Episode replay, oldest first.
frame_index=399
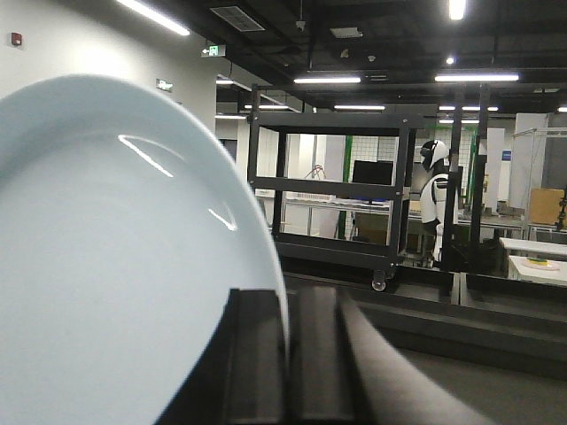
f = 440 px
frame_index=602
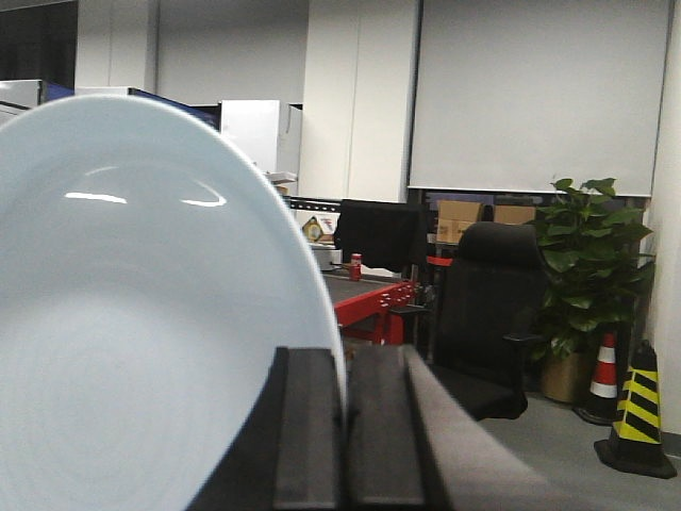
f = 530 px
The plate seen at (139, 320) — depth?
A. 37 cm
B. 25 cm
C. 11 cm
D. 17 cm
D. 17 cm
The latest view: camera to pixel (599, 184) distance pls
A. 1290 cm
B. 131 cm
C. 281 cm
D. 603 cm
C. 281 cm
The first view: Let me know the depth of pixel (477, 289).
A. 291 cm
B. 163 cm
B. 163 cm
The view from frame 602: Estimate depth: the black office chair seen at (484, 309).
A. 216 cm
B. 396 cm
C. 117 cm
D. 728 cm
A. 216 cm
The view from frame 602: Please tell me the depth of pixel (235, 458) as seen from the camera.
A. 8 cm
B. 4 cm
A. 8 cm
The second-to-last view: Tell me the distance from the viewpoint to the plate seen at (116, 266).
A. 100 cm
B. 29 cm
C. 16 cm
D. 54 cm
C. 16 cm
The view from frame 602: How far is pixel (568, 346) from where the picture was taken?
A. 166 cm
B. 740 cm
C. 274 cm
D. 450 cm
C. 274 cm
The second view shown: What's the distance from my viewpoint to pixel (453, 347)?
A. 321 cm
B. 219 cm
B. 219 cm
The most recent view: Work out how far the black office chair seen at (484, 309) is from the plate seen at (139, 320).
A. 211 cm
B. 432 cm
A. 211 cm
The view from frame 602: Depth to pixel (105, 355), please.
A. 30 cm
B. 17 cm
B. 17 cm
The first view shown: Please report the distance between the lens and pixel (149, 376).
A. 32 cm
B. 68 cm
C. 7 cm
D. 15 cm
D. 15 cm
